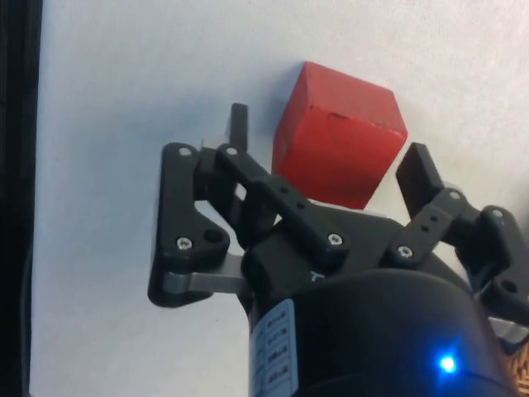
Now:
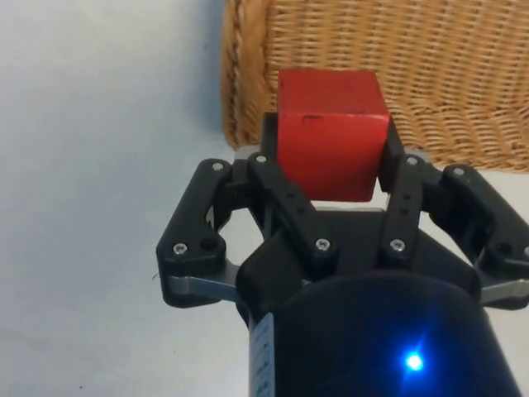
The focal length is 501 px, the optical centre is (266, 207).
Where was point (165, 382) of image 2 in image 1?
out of view
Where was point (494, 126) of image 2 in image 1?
out of view
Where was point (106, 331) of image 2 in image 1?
out of view
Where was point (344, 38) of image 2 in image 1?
out of view
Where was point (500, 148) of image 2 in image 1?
out of view
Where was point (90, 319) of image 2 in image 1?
out of view
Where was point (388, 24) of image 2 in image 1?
out of view
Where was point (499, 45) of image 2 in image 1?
out of view
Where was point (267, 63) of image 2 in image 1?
out of view
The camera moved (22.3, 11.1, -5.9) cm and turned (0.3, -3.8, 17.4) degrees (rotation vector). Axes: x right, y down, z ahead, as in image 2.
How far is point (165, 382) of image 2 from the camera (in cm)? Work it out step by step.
In image 1: out of view, so can't triangulate
Depth ≈ 63.9 cm
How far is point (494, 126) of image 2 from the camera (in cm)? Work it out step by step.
In image 1: out of view, so can't triangulate
Depth ≈ 43.0 cm
